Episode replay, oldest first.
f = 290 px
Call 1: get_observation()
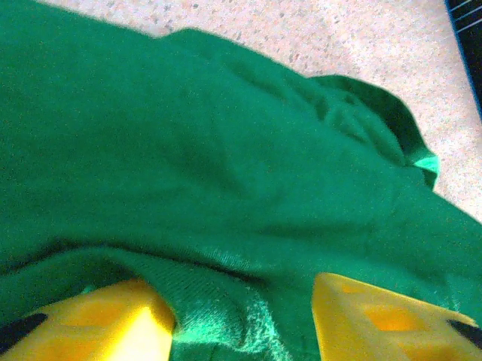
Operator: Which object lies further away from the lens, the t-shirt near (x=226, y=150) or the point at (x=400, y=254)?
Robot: point at (x=400, y=254)
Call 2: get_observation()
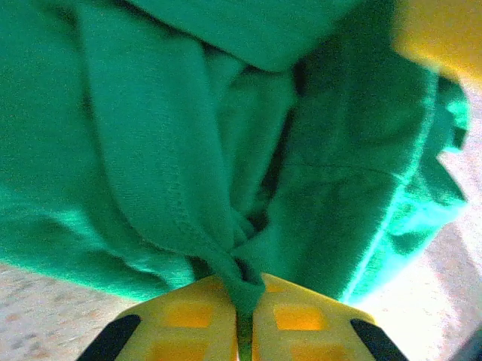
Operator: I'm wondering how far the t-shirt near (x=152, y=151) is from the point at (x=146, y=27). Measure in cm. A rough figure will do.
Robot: 5
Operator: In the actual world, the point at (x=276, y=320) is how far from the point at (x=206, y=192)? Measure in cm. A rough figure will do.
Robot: 5
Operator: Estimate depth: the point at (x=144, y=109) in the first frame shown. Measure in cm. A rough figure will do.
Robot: 12
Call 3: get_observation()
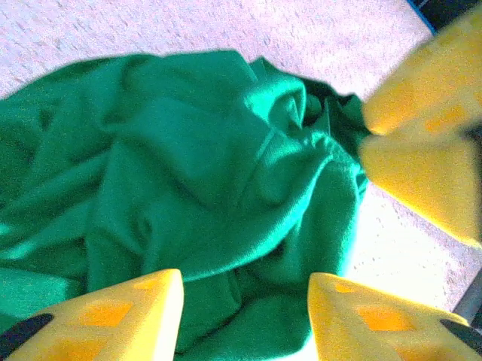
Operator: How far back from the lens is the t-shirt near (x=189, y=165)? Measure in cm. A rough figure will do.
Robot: 13
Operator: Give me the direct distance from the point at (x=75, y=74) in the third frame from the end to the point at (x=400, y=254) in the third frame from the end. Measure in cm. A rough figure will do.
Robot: 20
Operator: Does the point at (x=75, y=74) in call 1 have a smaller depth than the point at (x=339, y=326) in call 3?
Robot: nope
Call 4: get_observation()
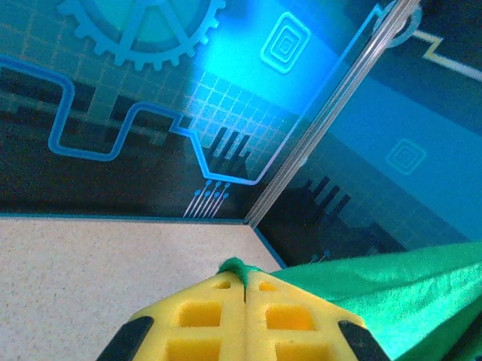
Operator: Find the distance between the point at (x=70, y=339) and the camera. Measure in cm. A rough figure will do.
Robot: 44
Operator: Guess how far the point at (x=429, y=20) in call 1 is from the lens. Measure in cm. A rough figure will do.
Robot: 40
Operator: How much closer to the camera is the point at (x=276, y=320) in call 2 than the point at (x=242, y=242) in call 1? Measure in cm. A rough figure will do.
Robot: 6
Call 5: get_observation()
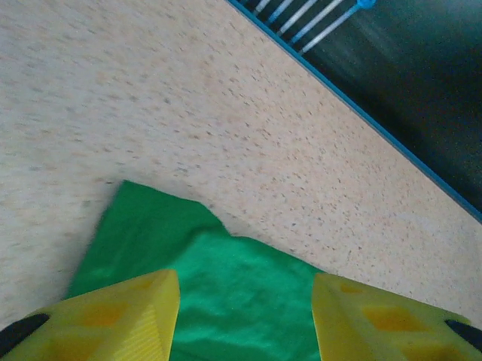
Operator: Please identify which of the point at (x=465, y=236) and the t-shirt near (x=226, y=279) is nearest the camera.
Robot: t-shirt near (x=226, y=279)
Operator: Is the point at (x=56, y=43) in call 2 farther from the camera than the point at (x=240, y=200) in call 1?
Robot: nope
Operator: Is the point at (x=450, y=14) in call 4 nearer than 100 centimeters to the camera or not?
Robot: yep
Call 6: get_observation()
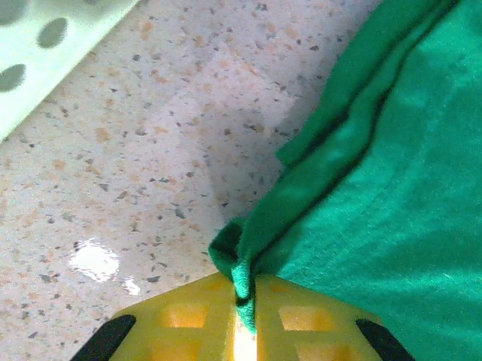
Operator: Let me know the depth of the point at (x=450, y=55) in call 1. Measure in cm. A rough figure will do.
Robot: 43
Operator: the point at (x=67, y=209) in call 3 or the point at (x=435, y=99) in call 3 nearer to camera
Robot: point at (x=435, y=99) in call 3
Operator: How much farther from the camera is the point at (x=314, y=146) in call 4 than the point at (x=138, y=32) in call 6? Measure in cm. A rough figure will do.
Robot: 83
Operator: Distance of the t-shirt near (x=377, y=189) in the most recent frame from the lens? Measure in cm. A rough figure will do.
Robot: 10
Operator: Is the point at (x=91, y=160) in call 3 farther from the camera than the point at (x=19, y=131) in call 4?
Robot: nope
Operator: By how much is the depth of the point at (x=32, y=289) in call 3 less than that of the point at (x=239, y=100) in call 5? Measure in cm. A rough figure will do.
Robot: 18
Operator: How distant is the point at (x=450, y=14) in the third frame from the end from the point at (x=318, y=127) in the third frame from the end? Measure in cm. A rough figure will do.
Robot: 41
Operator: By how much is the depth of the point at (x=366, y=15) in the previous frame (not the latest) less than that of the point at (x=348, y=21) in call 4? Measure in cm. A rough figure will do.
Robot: 43
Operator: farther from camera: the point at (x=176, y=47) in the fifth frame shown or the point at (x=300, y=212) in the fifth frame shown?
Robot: point at (x=300, y=212) in the fifth frame shown
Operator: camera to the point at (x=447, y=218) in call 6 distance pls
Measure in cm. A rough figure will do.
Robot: 10
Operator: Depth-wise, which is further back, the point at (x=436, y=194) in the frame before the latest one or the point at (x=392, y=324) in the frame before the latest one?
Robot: point at (x=436, y=194) in the frame before the latest one
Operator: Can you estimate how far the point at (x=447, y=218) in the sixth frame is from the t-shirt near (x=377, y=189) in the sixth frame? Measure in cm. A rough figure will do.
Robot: 3
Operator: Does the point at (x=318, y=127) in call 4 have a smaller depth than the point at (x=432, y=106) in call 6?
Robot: nope
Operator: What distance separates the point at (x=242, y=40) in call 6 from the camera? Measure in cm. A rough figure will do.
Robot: 9
